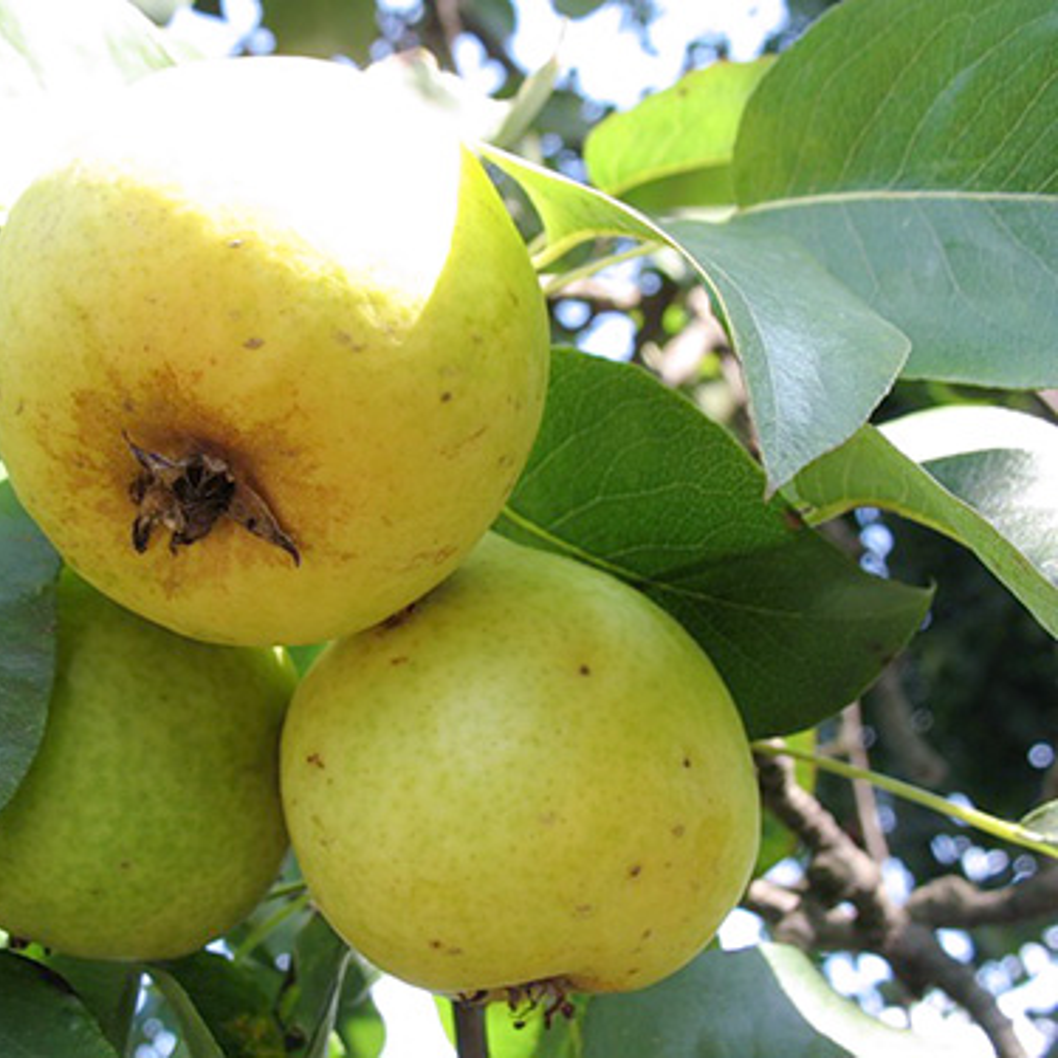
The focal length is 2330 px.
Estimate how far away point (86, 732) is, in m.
0.292
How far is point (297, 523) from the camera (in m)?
0.262
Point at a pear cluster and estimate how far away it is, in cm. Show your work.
Location: (342, 509)
Edge pixels: (139, 86), (495, 991)
Size in the image = √((495 − 139)² + (991 − 86)²) = 973 px
True size ≈ 11.4 cm
Depth = focal length × true size ÷ size in the image = 2330 × 11.4 ÷ 973 = 27.3 cm
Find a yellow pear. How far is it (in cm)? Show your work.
Location: (260, 348)
Edge pixels: (260, 641), (266, 60)
Size in the image = √((266 − 260)² + (641 − 60)²) = 581 px
True size ≈ 6.4 cm
Depth = focal length × true size ÷ size in the image = 2330 × 6.4 ÷ 581 = 25.7 cm
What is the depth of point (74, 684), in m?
0.294
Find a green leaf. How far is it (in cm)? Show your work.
Location: (706, 543)
Edge pixels: (548, 407), (864, 684)
Size in the image = √((864 − 548)² + (684 − 407)²) = 420 px
True size ≈ 5.7 cm
Depth = focal length × true size ÷ size in the image = 2330 × 5.7 ÷ 420 = 31.6 cm
